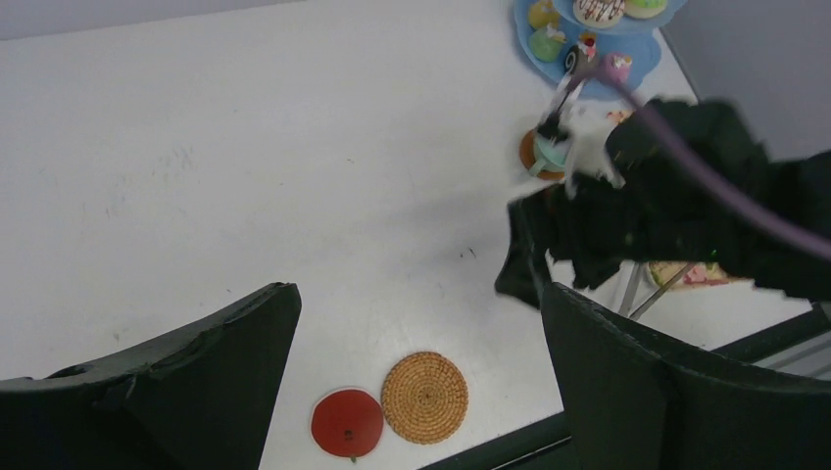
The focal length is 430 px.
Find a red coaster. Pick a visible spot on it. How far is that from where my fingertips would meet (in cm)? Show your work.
Where the fingertips would meet: at (416, 292), depth ≈ 14.9 cm
Red coaster: at (347, 416), depth ≈ 50.8 cm
Forward = object depth − fingertip depth = 50.8 − 14.9 = 35.9 cm
Right of the fingertips ≈ -8.6 cm
Down from the fingertips ≈ 19.4 cm
Distance = √(forward² + right² + down²) = √(35.9² + (-8.6)² + 19.4²) = 41.7 cm
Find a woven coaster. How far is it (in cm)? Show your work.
Location: (425, 387)
Edges: (393, 368), (456, 430)
Apparent size = √((456 − 393)² + (430 − 368)²) = 88 px
True size ≈ 10.7 cm
Distance = focal length × true size / apparent size = 430 × 10.7 / 88 = 52.3 cm
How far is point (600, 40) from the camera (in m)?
0.672
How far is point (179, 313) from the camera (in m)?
0.516
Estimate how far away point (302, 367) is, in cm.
51.8
